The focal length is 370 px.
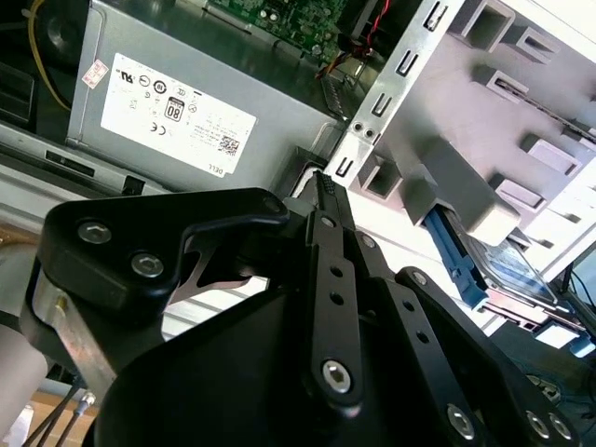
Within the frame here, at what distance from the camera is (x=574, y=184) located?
391 mm

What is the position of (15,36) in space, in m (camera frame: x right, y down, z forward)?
(-0.232, -0.152, 0.301)

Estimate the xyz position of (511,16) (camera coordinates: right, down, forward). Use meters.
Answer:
(0.160, -0.152, 0.272)

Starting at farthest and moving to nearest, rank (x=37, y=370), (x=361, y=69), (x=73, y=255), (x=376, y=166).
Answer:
(x=37, y=370), (x=376, y=166), (x=361, y=69), (x=73, y=255)

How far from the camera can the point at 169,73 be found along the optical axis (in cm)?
18.9

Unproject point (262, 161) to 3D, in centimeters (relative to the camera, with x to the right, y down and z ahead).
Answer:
(-2.0, -3.4, 21.3)

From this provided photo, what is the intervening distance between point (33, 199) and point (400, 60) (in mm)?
421

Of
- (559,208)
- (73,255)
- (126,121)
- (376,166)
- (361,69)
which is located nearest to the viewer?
(73,255)

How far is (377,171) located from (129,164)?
0.24 metres

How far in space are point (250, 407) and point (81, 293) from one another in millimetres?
42

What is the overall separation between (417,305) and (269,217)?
4.9cm

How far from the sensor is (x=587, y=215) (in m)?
0.41

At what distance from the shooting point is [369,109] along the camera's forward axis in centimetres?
18.4

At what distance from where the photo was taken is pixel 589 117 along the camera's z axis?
0.35 meters

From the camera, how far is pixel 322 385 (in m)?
0.06

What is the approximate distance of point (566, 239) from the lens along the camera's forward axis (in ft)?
1.40

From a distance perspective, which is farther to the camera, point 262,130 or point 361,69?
point 361,69

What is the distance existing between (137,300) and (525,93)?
0.35 meters

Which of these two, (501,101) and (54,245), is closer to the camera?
(54,245)

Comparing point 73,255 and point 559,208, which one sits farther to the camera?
point 559,208

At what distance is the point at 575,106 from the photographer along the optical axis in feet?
1.12

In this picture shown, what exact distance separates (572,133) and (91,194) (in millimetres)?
406

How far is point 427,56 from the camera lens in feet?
0.56
